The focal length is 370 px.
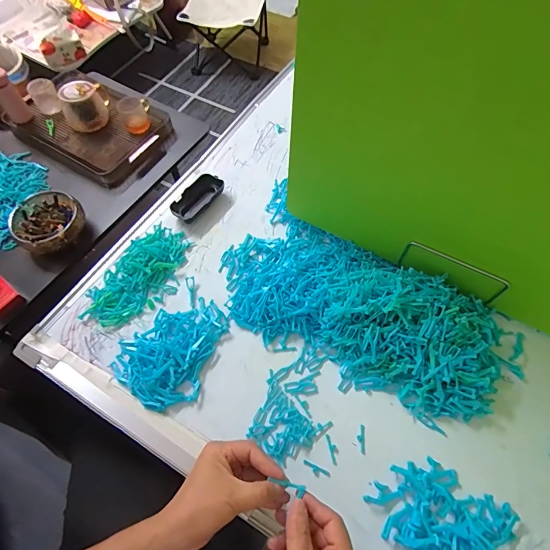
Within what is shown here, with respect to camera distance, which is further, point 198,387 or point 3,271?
point 3,271

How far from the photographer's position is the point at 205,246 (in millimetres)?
639

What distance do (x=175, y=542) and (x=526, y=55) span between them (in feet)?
2.41

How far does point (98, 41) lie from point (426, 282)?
1534 millimetres

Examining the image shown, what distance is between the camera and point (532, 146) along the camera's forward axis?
1.739 ft

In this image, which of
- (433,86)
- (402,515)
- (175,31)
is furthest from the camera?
(175,31)

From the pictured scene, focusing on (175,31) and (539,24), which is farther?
(175,31)

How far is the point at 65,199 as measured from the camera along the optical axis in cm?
78.8

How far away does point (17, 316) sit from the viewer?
28.75 inches

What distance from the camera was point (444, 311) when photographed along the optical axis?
0.50 m

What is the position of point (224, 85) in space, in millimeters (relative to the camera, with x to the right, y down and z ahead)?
(-232, -867, 1670)

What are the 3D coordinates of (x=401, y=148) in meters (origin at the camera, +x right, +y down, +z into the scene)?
(0.196, -0.196, 0.567)

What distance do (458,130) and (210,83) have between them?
141.1cm

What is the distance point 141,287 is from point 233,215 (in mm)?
207

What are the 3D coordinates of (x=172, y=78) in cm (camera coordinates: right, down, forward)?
(-46.8, -90.0, 167.0)

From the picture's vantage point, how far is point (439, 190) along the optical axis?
58.0 centimetres

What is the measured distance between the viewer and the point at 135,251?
0.61 m

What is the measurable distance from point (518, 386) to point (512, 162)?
12.88 inches

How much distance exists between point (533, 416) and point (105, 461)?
2.081 feet

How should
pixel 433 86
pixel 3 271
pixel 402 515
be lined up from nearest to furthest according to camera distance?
1. pixel 402 515
2. pixel 433 86
3. pixel 3 271

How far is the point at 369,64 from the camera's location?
1.694ft

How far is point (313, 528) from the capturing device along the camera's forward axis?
384 millimetres

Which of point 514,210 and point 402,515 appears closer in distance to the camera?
point 402,515
